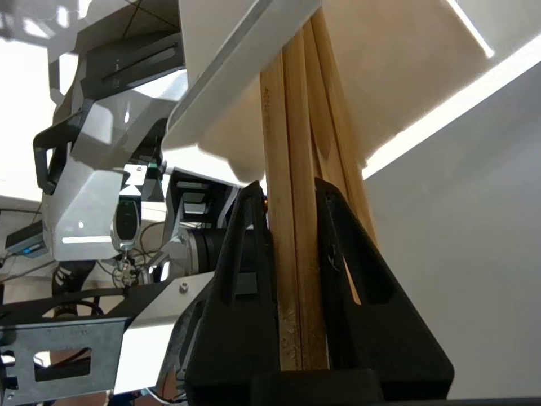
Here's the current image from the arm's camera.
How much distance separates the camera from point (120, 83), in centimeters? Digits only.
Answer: 48.3
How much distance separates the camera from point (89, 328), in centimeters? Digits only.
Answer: 35.7
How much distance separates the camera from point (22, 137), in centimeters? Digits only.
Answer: 79.0
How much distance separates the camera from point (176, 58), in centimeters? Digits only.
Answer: 47.6
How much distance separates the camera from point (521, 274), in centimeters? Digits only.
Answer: 49.5
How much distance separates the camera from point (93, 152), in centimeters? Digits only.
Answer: 56.0
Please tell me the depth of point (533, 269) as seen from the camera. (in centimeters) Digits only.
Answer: 49.0
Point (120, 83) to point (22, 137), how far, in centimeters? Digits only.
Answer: 46.6
